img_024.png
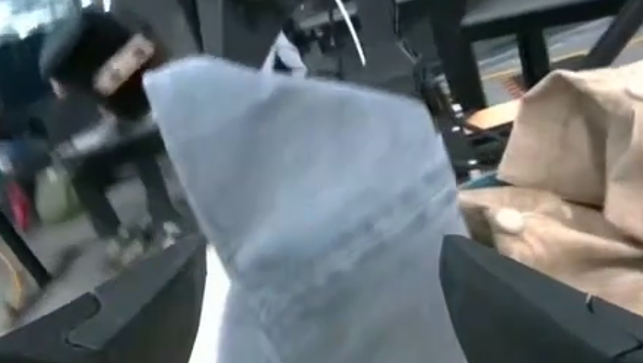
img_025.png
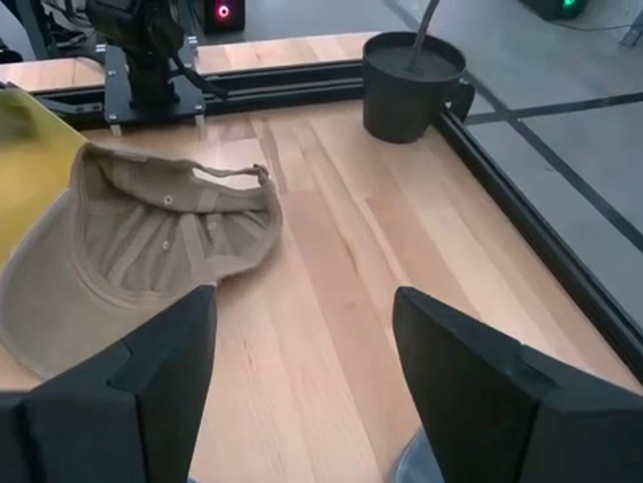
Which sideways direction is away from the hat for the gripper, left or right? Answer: right
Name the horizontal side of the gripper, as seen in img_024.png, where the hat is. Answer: right
